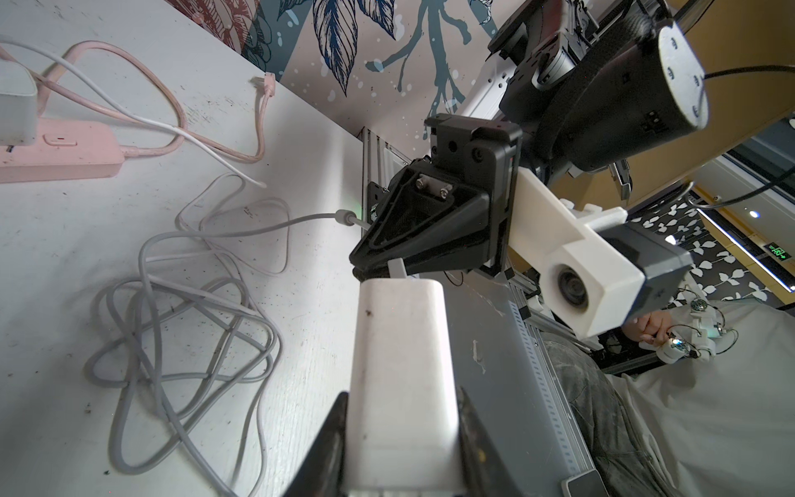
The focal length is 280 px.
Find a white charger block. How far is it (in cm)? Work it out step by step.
Pixel: (401, 425)
Edges: (350, 387), (454, 387)
Apparent span = 454 - 350 = 104 px
Real span: about 2.9 cm
Depth = focal length * real span / apparent span = 280 * 2.9 / 104 = 7.8 cm
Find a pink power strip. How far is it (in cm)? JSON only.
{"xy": [75, 150], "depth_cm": 24.8}
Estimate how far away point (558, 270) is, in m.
0.127
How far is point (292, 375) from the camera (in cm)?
29.6
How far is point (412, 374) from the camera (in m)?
0.079
